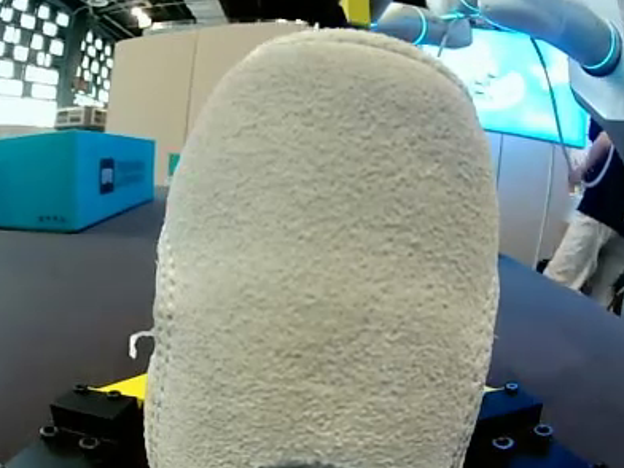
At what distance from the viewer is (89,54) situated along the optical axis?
480.4 cm

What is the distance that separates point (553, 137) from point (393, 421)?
78.82 inches

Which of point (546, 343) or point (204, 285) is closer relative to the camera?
point (204, 285)

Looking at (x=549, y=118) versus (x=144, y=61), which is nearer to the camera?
(x=549, y=118)

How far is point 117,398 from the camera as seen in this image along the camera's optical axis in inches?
2.54

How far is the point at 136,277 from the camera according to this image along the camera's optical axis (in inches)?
10.43

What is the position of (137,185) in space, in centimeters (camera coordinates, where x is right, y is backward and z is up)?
(-34.9, -60.8, 10.0)

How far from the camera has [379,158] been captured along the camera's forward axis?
4.9cm

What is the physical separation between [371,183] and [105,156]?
53.2 cm

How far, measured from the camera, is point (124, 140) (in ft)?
1.71

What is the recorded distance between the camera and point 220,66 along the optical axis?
2162 mm

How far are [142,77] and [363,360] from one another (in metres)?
2.84

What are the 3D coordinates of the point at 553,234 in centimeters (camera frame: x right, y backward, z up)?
(208.9, -237.2, 0.9)

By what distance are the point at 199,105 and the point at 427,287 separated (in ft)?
8.25

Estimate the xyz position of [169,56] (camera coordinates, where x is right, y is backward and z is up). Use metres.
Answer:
(-1.077, -2.165, 1.377)

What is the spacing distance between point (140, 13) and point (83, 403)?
7316 millimetres

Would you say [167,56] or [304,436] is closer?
[304,436]

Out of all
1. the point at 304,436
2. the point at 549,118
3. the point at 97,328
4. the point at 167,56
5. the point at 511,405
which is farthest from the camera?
the point at 167,56

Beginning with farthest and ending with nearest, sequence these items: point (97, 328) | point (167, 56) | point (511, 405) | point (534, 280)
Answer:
point (167, 56), point (534, 280), point (97, 328), point (511, 405)

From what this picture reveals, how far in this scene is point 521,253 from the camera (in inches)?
95.20

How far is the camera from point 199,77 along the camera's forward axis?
86.06 inches

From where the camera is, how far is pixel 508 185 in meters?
2.31

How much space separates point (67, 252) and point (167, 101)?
2.33 metres
